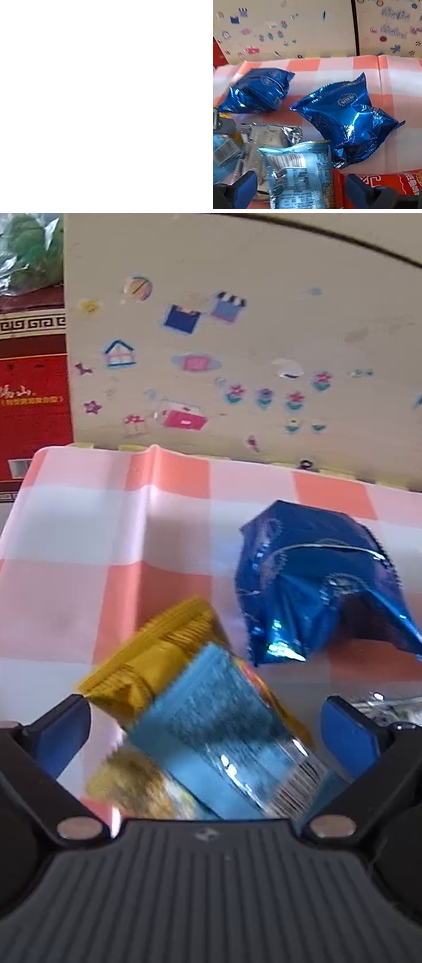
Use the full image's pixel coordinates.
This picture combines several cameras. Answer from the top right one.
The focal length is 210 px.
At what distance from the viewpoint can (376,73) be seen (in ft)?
0.970

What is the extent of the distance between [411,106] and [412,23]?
0.447ft

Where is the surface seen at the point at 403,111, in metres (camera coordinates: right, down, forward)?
(0.104, 0.006, 0.238)

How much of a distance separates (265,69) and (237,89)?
0.054 m

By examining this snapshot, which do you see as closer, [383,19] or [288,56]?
[383,19]

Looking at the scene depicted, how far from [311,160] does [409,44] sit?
0.840 ft

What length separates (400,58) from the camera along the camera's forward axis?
12.49 inches

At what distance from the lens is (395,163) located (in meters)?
0.194

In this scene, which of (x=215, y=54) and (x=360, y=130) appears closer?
(x=360, y=130)

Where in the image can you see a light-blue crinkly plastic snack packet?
(299, 188)

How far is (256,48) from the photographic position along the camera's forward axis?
37.1cm

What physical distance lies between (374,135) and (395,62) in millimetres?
165

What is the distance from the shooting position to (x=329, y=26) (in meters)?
0.316

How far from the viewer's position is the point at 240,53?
386mm

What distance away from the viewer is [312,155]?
0.574 feet

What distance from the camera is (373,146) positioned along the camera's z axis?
19.5cm

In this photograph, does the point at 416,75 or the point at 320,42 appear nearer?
the point at 416,75

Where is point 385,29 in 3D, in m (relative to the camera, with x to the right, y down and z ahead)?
(0.106, -0.119, 0.302)
